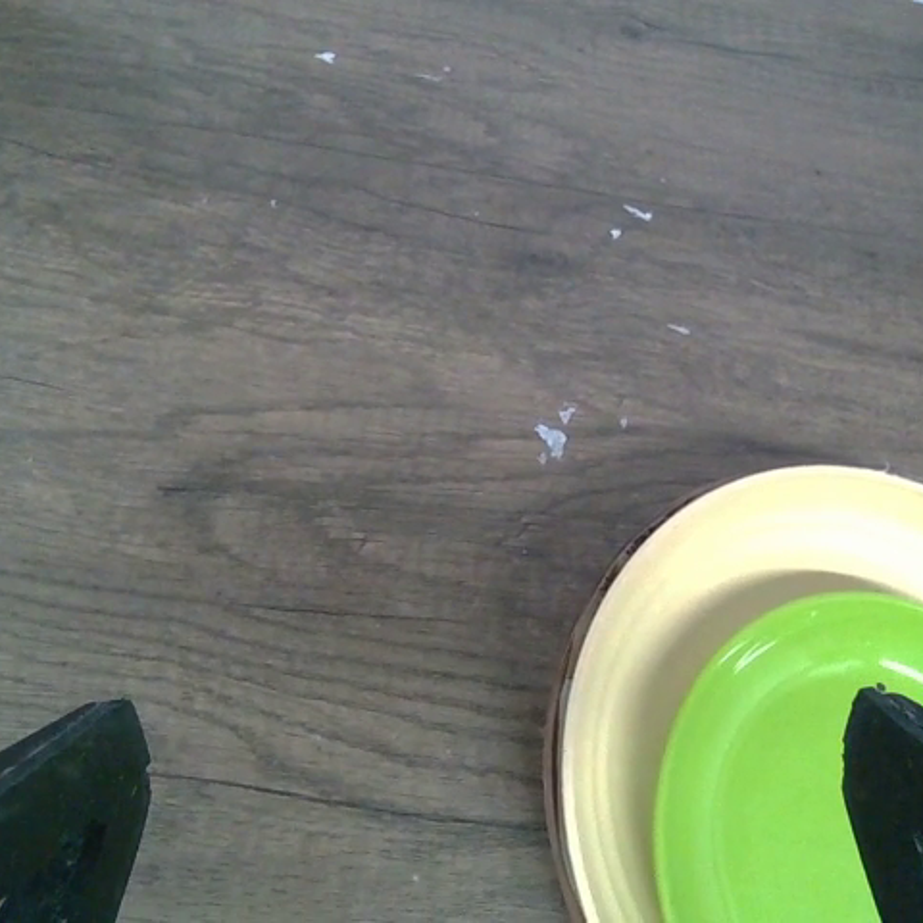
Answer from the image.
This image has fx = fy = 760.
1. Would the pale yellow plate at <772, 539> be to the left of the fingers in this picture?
no
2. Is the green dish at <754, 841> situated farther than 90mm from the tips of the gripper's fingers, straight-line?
yes
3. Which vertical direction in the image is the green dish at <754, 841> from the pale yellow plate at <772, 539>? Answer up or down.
down
